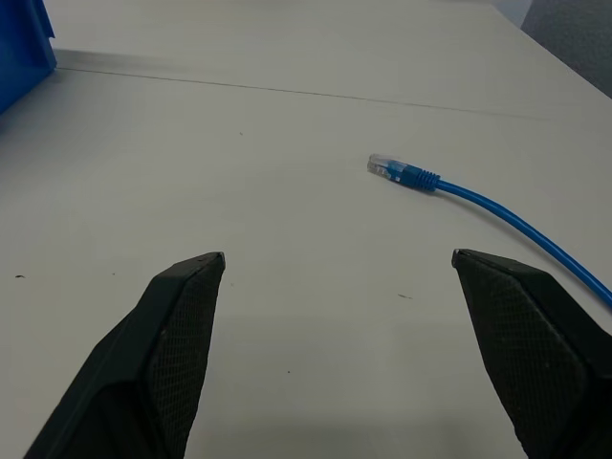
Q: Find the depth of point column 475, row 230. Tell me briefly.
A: Seen from the camera, point column 475, row 230 lies at a depth of 19.7 cm.
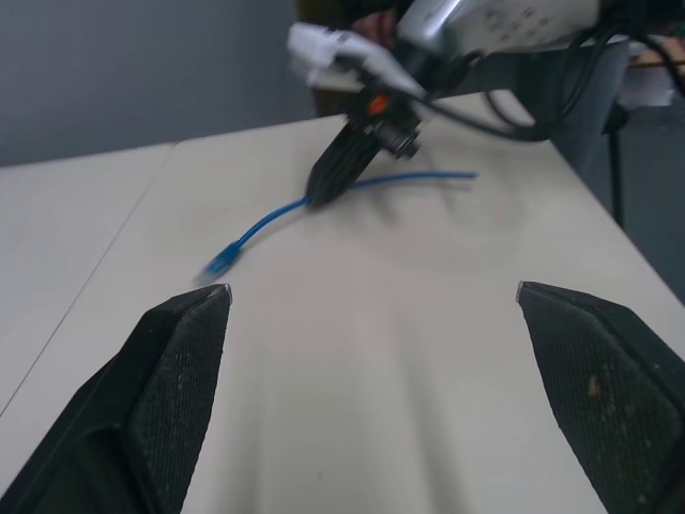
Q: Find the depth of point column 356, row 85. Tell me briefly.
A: Seen from the camera, point column 356, row 85 lies at a depth of 27.7 cm.
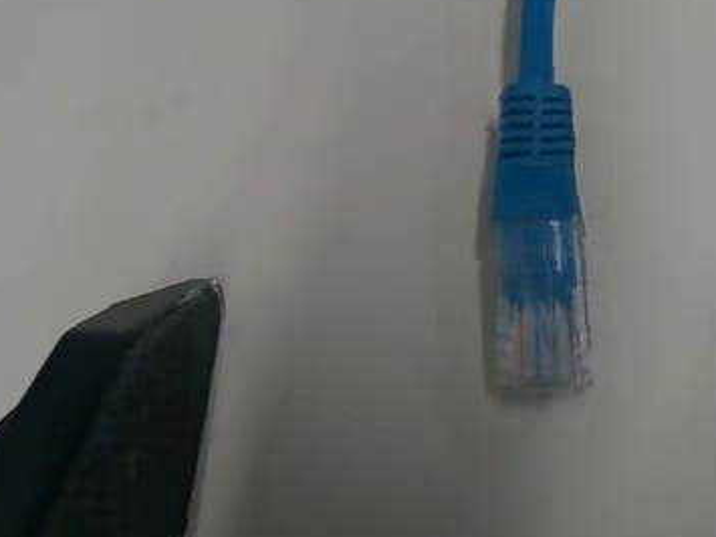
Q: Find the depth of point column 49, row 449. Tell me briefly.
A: Seen from the camera, point column 49, row 449 lies at a depth of 6.5 cm.
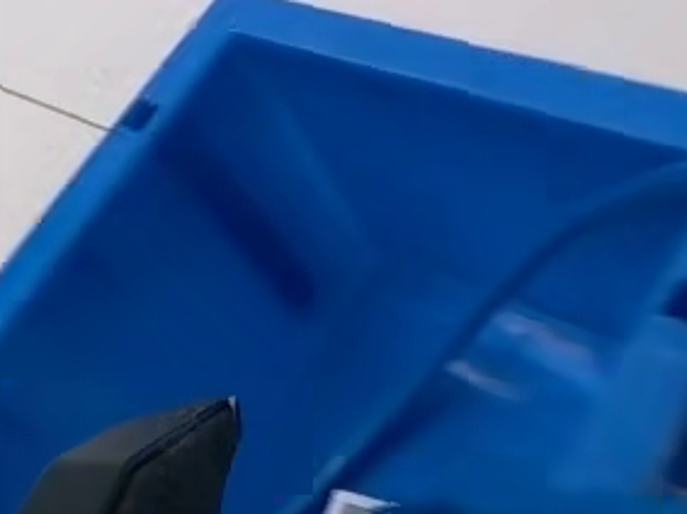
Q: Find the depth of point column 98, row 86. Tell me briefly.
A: Seen from the camera, point column 98, row 86 lies at a depth of 33.7 cm.
